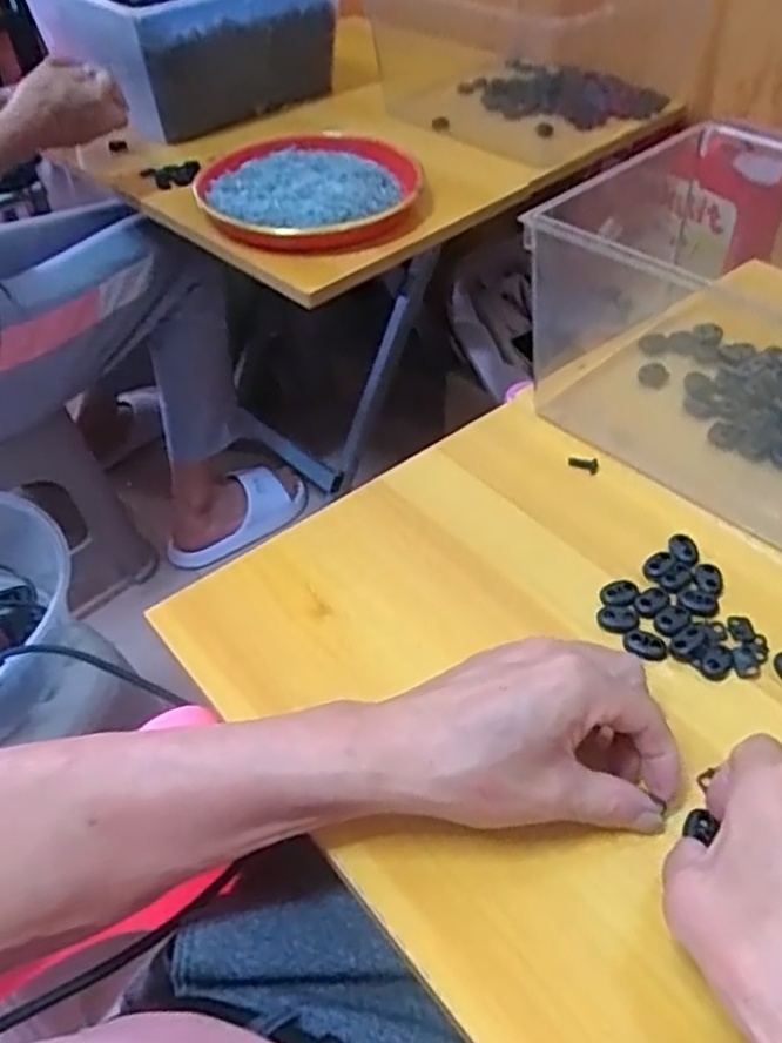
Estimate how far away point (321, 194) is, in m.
0.798
